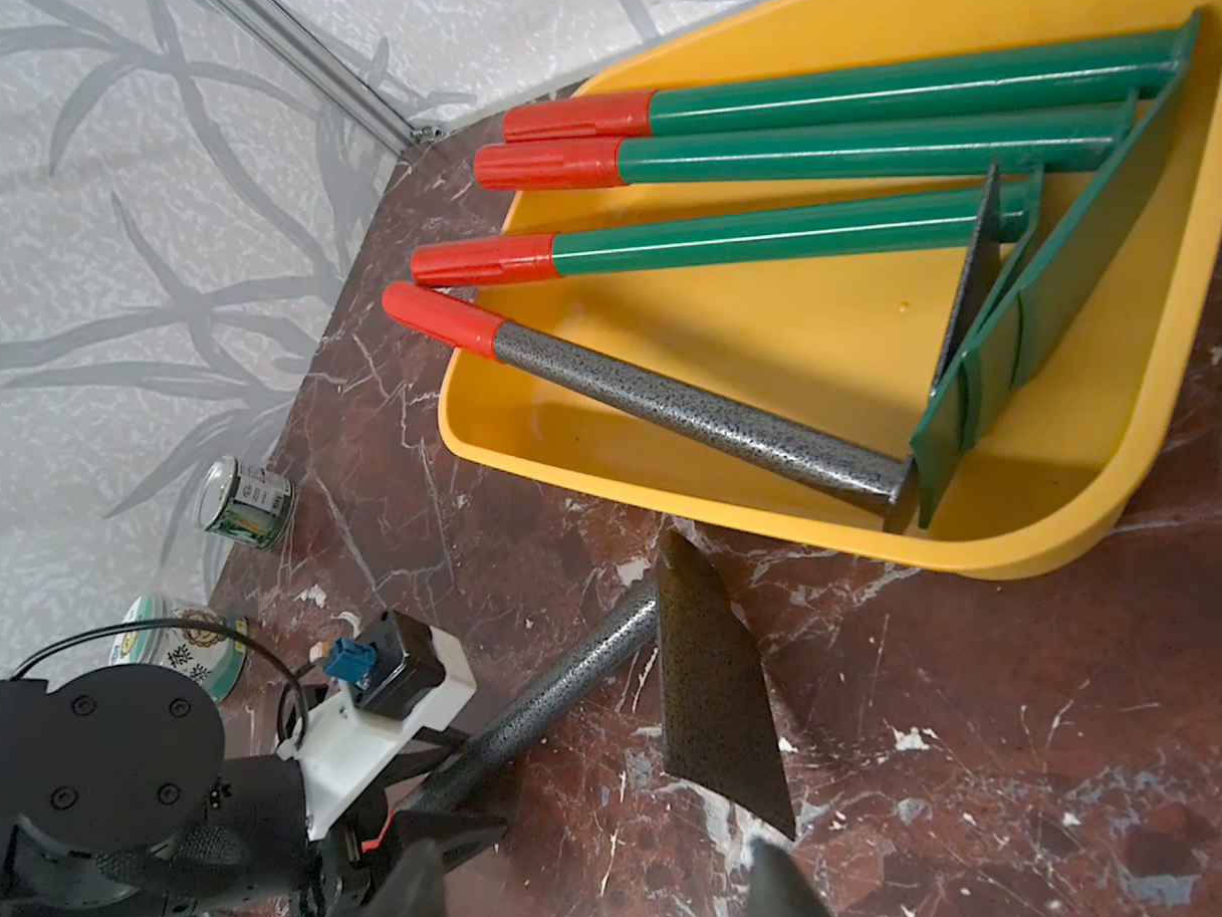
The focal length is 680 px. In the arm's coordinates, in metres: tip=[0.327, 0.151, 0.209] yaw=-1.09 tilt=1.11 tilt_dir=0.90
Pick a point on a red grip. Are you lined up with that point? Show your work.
Red grip: pixel (615, 113)
Going straight down, the gripper lands at: (967, 878)
Offset right in the picture: about -0.077 m
Offset up in the picture: about 0.356 m
Picture right, in the arm's axes = (cos(yaw), sin(yaw)) = (cos(-1.09), sin(-1.09)) = (0.462, -0.887)
Picture up, in the arm's axes = (-sin(yaw), cos(yaw)) = (0.887, 0.462)
Move = offset right * picture right + offset up * picture up = -0.077 * (0.462, -0.887) + 0.356 * (0.887, 0.462) = (0.280, 0.233) m
Target = tip + move = (0.327, 0.151) + (0.280, 0.233) = (0.607, 0.384) m
Length of the move = sqrt(0.280^2 + 0.233^2) = 0.364 m
Lined up (within 0.02 m)? 0.364 >= 0.02, so no
